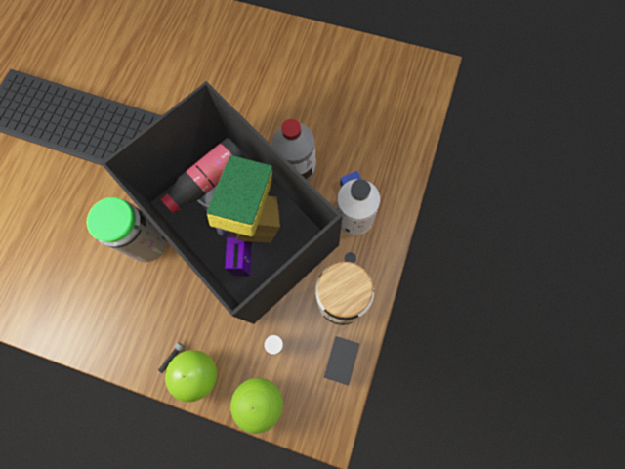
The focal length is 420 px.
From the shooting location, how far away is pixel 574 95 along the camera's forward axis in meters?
1.686

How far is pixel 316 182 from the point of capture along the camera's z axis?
2.557ft

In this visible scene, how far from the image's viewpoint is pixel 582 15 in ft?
5.862

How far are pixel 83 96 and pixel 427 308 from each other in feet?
3.930

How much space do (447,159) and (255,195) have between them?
1222mm

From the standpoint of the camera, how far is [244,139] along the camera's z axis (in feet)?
2.331

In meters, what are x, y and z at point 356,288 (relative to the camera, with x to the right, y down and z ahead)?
(0.062, 0.075, 0.584)

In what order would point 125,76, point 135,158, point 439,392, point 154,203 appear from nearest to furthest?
point 135,158 → point 154,203 → point 125,76 → point 439,392

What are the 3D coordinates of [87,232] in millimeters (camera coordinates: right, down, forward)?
(-410, -4, 768)

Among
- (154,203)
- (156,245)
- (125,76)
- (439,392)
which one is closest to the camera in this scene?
(156,245)

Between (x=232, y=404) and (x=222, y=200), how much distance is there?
0.301m

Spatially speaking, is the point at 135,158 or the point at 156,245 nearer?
the point at 135,158

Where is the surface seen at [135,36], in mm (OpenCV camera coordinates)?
(-370, -413, 881)

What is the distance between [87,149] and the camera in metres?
0.794

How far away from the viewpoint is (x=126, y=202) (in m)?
0.628

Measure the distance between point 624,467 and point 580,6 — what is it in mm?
1777

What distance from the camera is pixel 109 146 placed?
795 mm

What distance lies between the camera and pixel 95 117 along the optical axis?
81.6cm

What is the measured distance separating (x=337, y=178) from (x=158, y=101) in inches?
15.37

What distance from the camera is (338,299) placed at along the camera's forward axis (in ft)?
1.906

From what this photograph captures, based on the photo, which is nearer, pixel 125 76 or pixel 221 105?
pixel 221 105

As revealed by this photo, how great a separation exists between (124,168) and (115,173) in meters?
0.017
